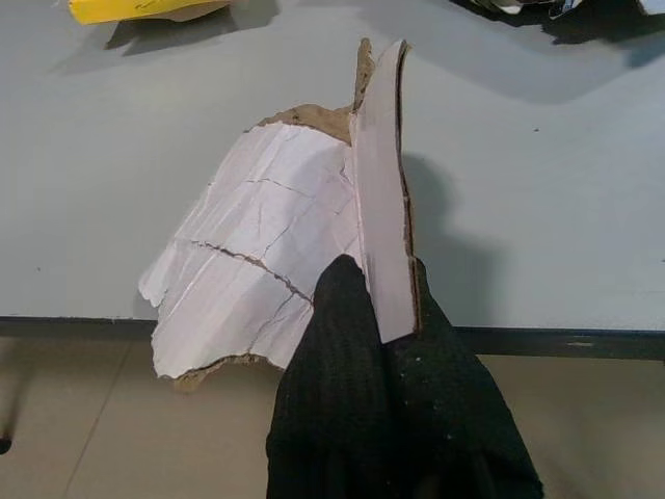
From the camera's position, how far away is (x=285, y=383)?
0.065 metres

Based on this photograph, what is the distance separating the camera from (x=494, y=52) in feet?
0.622

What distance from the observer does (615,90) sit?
0.160 metres

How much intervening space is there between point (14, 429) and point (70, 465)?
0.150 meters

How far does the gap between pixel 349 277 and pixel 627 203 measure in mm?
93

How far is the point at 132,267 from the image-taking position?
14.8 cm

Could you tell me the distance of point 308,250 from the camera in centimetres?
11.7

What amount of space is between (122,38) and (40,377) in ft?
2.737

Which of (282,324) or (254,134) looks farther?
(254,134)

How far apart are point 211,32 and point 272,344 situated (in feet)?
0.725

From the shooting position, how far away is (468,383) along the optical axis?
61 millimetres

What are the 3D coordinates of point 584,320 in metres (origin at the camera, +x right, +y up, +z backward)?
(0.065, -0.019, -0.110)

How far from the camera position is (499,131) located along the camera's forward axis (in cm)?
15.7

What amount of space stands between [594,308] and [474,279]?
0.103 feet

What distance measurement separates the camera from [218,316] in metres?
0.113

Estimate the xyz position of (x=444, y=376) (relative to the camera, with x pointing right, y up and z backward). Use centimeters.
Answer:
(1.5, -1.8, -6.0)

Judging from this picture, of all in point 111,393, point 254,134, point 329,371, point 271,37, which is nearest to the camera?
point 329,371

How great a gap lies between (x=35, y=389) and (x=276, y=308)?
967mm

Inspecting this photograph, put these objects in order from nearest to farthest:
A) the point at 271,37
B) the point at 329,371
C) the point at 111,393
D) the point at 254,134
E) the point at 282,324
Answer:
1. the point at 329,371
2. the point at 282,324
3. the point at 254,134
4. the point at 271,37
5. the point at 111,393

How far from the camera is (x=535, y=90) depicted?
16.8 cm

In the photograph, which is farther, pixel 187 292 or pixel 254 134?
pixel 254 134

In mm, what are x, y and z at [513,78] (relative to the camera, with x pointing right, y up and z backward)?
(74, 72, -176)

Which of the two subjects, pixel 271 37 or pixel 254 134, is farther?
pixel 271 37
